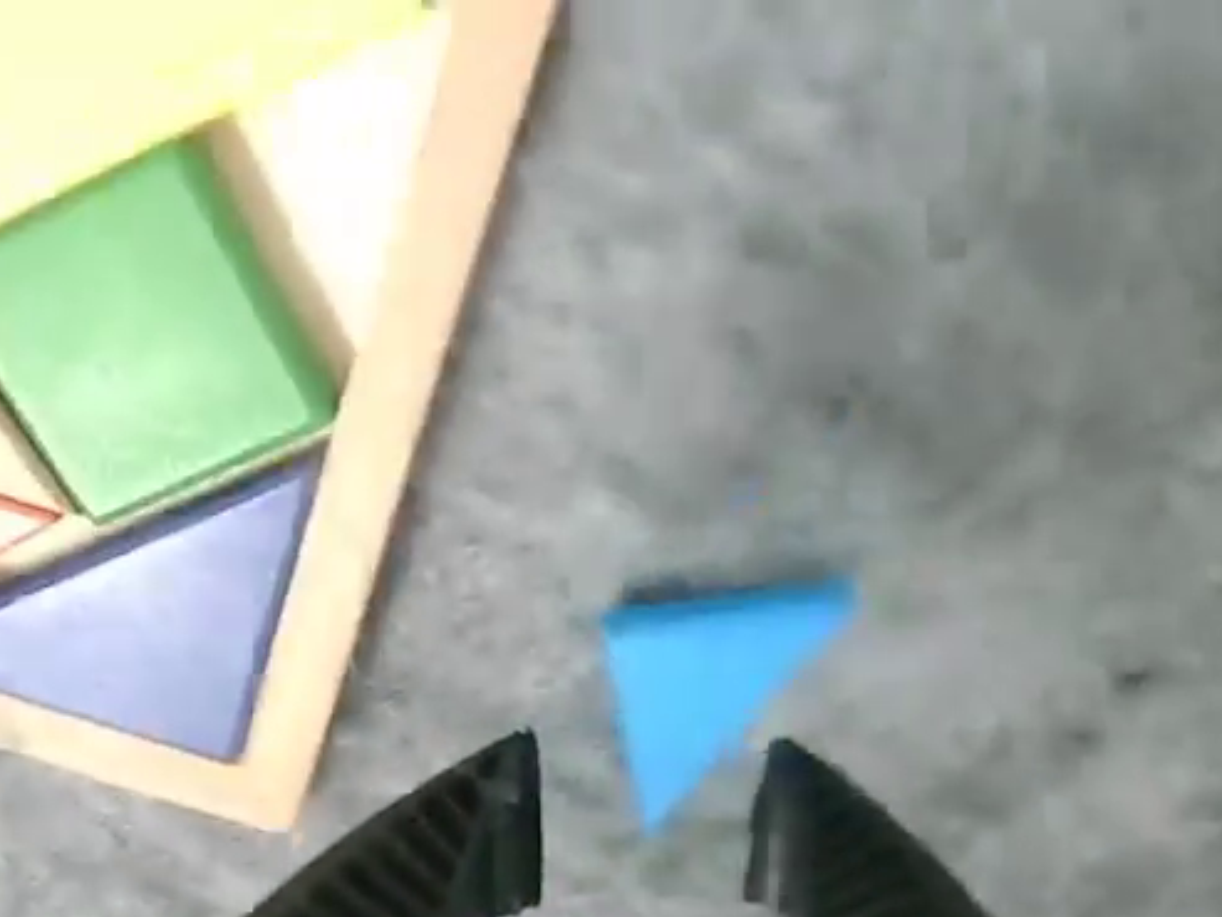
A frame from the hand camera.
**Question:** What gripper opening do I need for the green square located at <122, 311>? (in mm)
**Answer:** 36 millimeters.

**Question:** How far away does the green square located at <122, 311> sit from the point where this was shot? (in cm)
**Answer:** 13.2 centimeters.

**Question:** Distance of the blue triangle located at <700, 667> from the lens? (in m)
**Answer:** 0.154 meters.

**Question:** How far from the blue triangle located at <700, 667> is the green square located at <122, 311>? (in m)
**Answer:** 0.085 meters.

